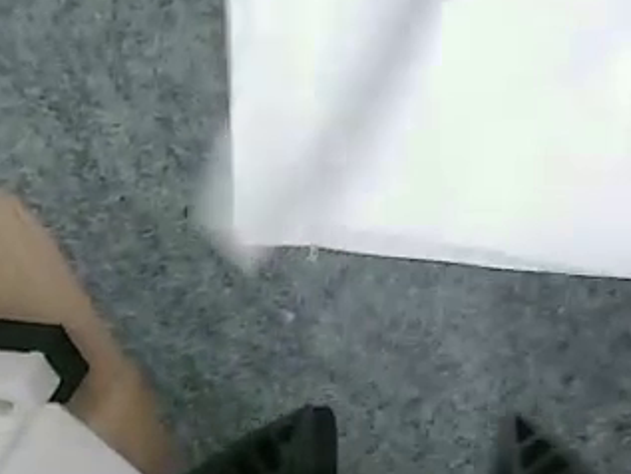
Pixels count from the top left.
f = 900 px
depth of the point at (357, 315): 0.211 m
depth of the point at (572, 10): 0.183 m
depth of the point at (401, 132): 0.195 m
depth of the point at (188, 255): 0.209 m
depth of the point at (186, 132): 0.199 m
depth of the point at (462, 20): 0.186 m
